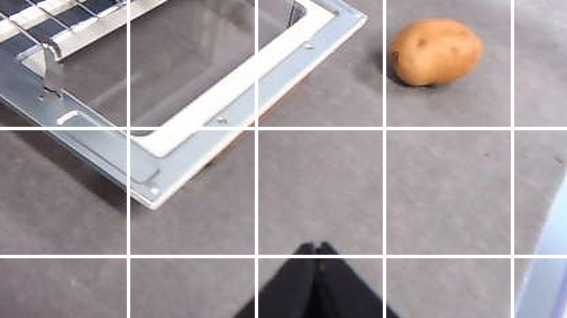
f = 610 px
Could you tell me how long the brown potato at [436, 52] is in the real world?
Around 8.8 cm

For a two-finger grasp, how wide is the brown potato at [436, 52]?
Around 6.2 cm

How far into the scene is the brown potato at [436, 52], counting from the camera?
Around 55.8 cm

